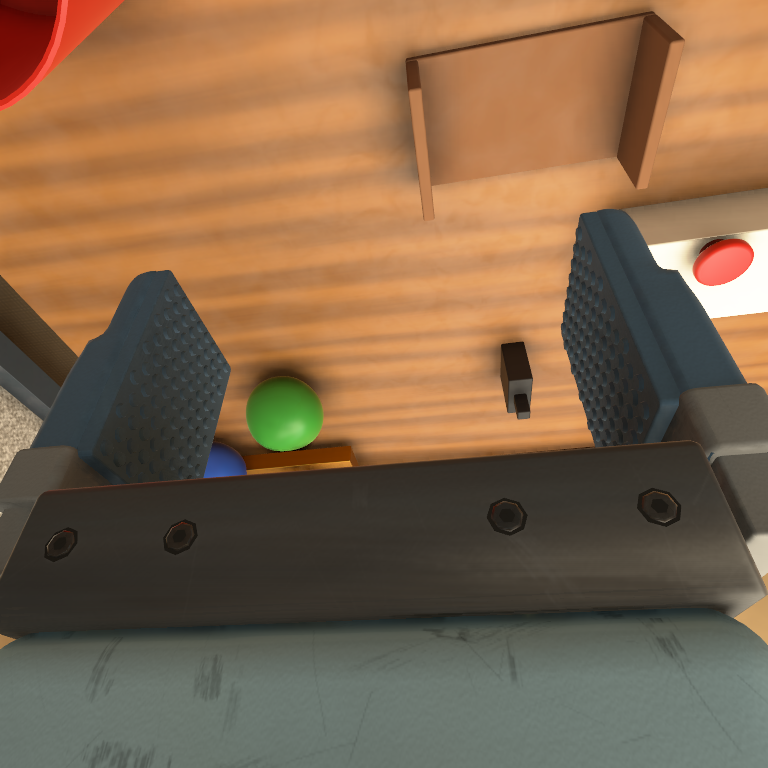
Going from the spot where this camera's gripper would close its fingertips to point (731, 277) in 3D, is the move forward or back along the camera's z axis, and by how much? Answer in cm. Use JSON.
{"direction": "forward", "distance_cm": 33.4}

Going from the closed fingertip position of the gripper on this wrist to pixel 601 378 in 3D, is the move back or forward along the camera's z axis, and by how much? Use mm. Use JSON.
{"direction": "back", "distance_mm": 27}

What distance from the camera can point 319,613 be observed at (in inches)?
2.30

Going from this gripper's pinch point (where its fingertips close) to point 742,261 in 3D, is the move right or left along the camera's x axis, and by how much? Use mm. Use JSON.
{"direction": "right", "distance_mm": 323}

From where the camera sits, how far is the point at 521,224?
0.523 m

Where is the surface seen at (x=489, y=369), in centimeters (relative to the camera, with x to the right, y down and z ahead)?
(14.8, -2.0, 70.2)

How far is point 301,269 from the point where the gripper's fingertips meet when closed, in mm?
459

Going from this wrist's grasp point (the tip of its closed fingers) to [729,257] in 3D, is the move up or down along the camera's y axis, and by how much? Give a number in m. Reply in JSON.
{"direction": "up", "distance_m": 0.091}

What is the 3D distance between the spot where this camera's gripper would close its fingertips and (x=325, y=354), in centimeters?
55.3

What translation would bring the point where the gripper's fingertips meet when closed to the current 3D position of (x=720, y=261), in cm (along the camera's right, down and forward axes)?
(30.3, -8.9, 32.0)

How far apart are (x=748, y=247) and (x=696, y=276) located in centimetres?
4.4

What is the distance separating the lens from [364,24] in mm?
386

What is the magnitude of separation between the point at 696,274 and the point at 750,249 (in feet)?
0.144

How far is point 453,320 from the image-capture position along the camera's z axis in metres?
0.629

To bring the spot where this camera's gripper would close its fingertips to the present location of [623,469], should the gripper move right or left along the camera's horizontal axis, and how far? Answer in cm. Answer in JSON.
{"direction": "right", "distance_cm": 3.2}

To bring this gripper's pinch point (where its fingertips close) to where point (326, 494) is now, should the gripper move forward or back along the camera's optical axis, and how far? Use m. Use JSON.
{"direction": "back", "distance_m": 0.062}

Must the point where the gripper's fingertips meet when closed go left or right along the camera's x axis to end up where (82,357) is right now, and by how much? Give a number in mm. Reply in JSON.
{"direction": "left", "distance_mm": 61}

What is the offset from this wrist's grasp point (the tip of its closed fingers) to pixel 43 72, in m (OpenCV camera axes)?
(-0.174, -0.139, 0.128)

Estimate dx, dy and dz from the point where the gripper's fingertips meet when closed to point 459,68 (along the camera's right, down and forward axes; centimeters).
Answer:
(6.2, -23.2, 27.3)

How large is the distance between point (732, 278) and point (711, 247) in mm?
43
